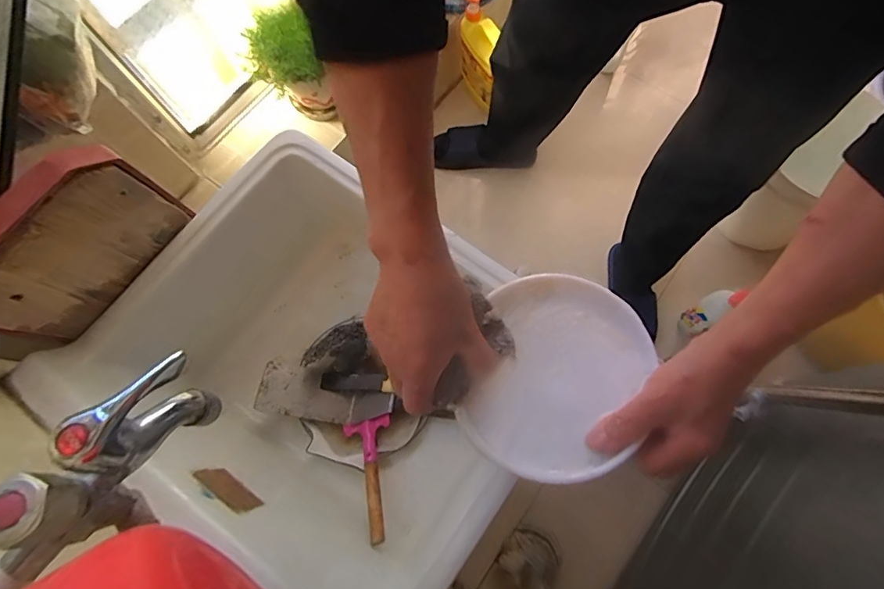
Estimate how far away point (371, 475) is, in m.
0.653
